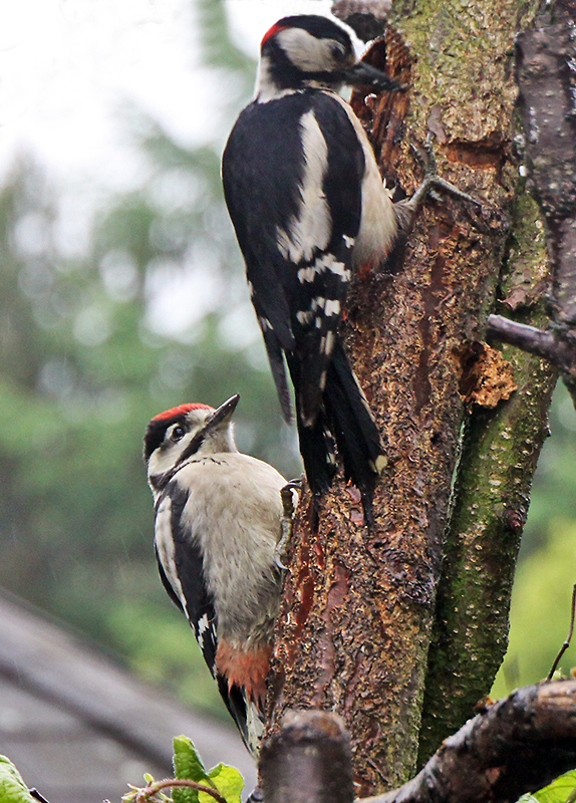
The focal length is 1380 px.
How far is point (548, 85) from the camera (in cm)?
39.9
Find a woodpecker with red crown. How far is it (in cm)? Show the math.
Location: (310, 232)
Opposite edges: (294, 19), (326, 485)
Apparent span = √((326 − 294)² + (485 − 19)²) = 467 px
Physical span ≈ 21.0 cm
Depth = focal length × physical span ÷ apparent span = 1380 × 21.0 ÷ 467 = 62.1 cm
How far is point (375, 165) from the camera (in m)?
0.630
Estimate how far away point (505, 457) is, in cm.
57.9
